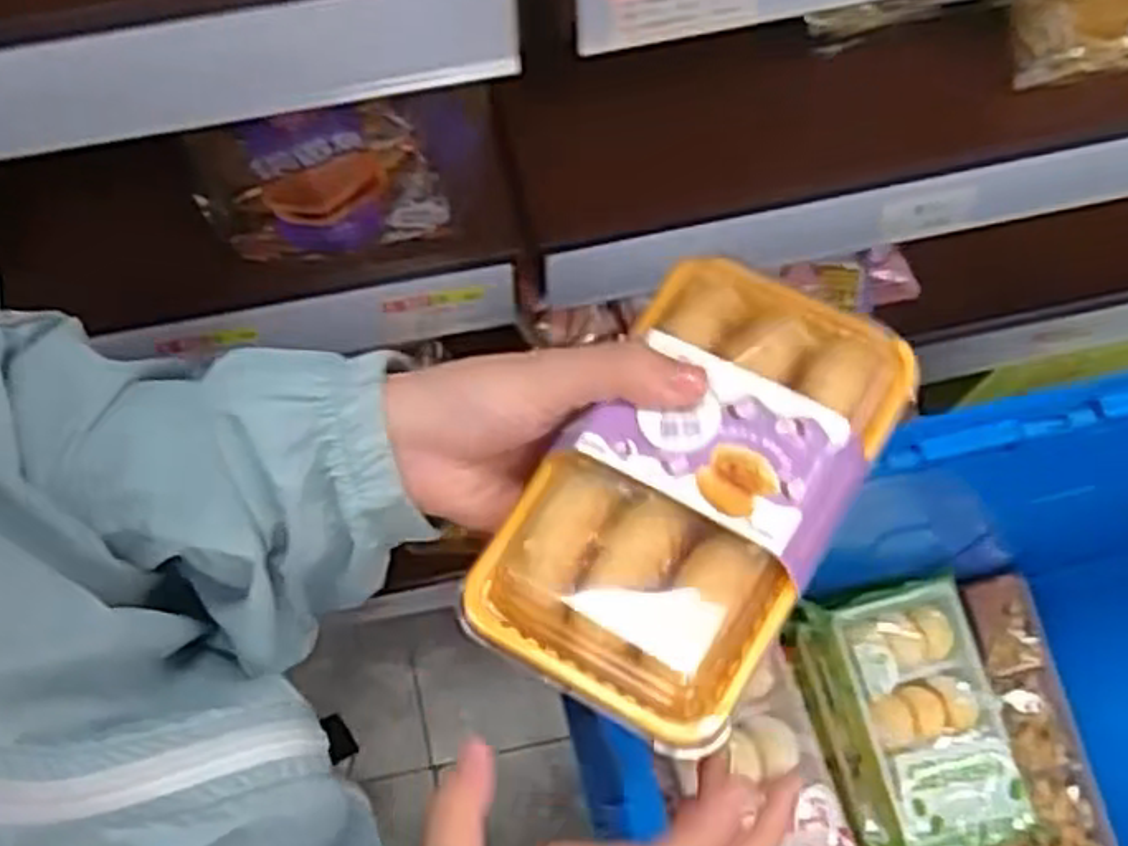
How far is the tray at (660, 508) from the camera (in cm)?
33.2
